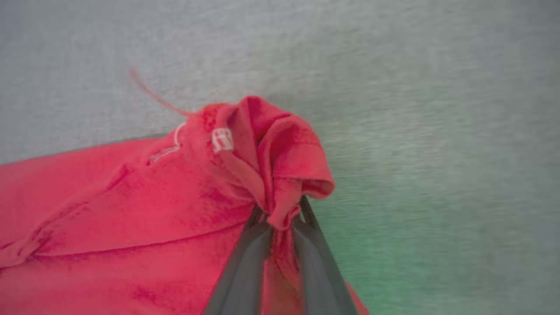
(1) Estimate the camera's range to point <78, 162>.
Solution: 0.15 m.
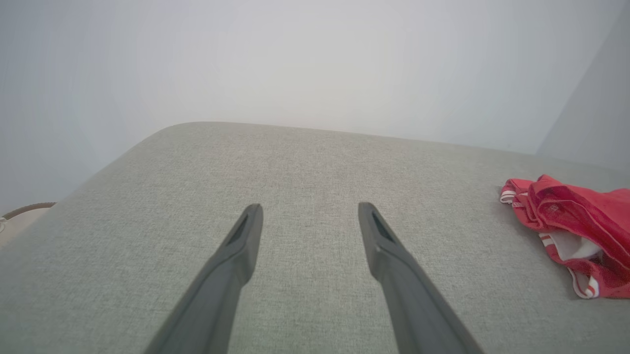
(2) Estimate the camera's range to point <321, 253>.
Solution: 0.23 m.
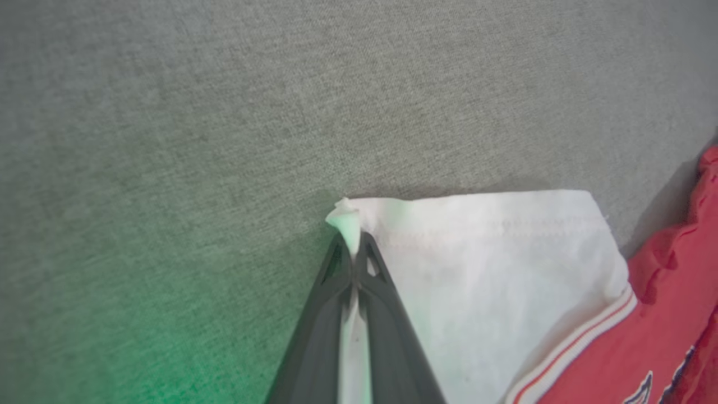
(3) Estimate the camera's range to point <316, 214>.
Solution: 0.09 m.
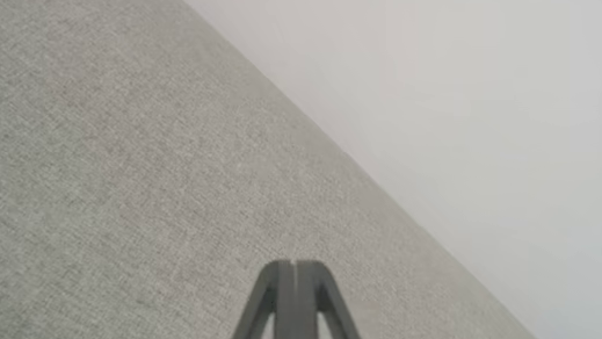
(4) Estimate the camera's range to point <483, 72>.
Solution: 0.66 m.
